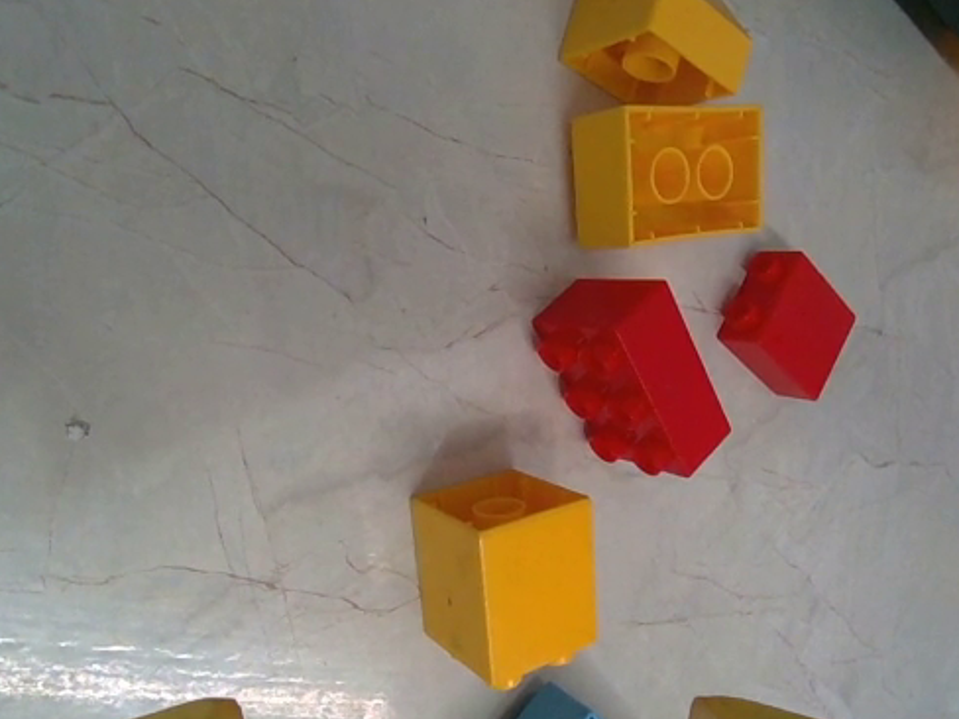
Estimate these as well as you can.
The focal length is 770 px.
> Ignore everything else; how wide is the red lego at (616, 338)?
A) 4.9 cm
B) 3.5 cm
B
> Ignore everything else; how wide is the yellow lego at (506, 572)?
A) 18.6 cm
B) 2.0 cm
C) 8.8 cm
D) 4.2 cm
D
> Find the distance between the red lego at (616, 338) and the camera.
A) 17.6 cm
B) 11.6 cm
A
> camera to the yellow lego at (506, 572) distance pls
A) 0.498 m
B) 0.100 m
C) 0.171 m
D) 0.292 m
C
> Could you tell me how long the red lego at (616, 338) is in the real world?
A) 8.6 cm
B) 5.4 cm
B
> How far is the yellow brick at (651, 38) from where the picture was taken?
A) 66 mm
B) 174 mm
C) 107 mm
B
